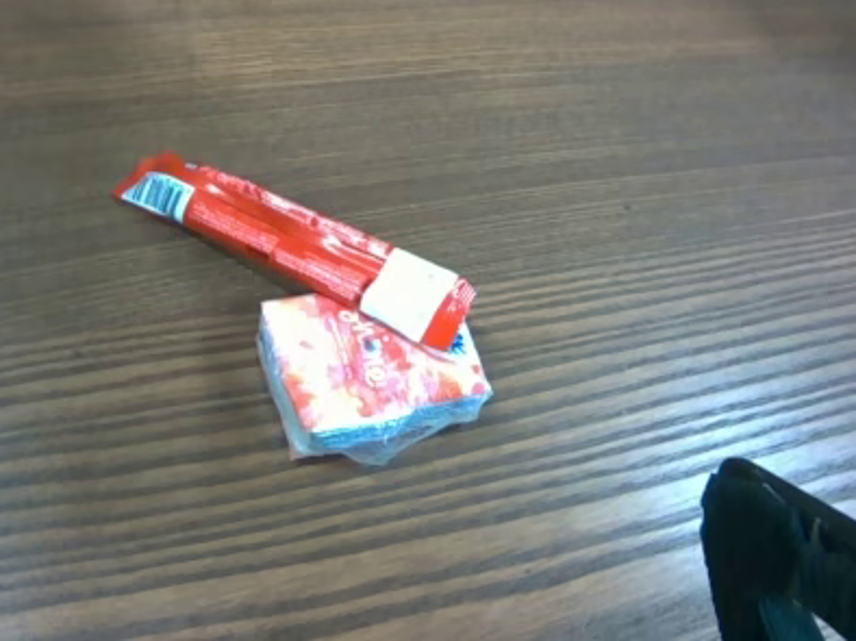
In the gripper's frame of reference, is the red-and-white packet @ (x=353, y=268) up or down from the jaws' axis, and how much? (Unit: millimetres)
45 down
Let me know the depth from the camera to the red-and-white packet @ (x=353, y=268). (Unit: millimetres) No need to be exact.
255
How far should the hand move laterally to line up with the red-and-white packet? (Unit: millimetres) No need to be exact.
4 to the right
